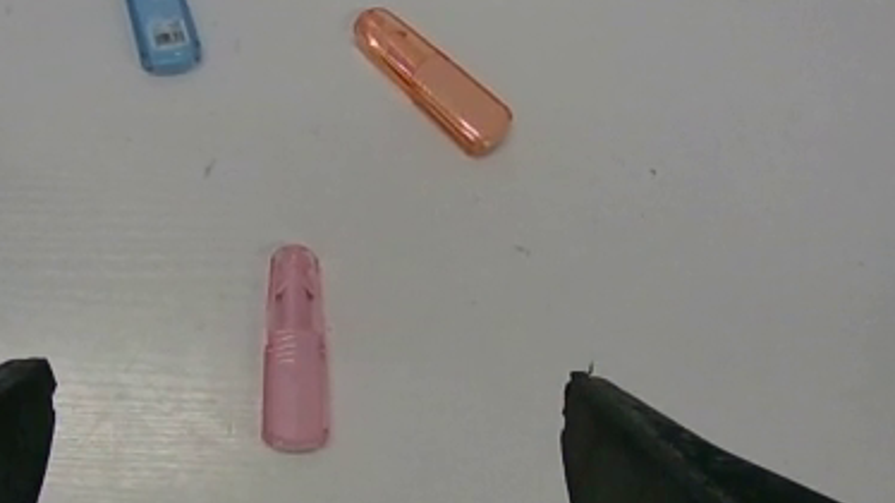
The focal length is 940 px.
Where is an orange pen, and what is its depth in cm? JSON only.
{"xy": [470, 113], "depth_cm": 41.9}
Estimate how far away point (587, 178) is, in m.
0.432
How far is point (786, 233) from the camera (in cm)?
43.9
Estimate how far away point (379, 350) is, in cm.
39.9
